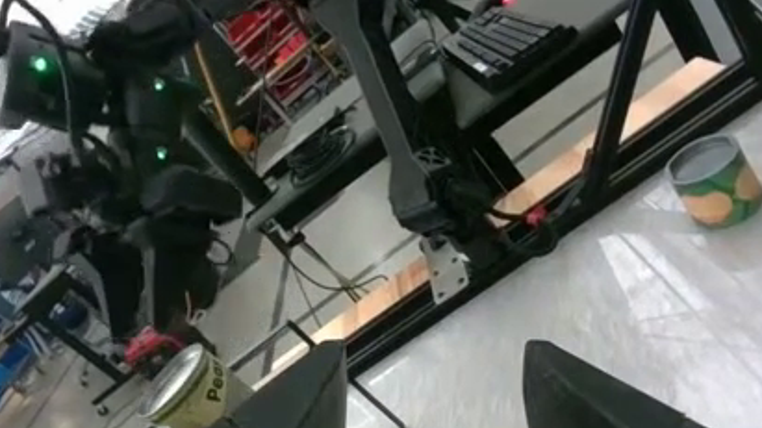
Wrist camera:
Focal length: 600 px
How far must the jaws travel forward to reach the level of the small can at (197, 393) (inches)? Roughly 10.2 inches ahead of the tips.
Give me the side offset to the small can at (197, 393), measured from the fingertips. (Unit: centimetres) Probably 13.7 centimetres to the left.
